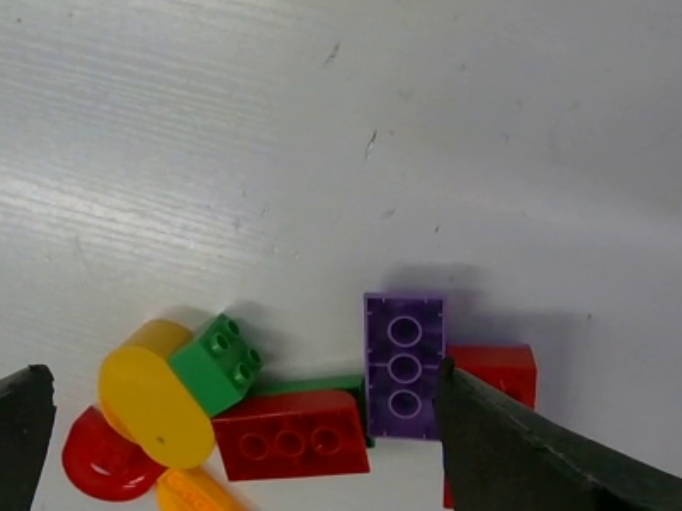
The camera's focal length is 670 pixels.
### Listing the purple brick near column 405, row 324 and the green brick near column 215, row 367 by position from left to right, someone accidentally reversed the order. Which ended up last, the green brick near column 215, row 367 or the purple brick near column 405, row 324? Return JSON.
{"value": "the green brick"}

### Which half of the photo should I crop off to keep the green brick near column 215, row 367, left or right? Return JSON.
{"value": "right"}

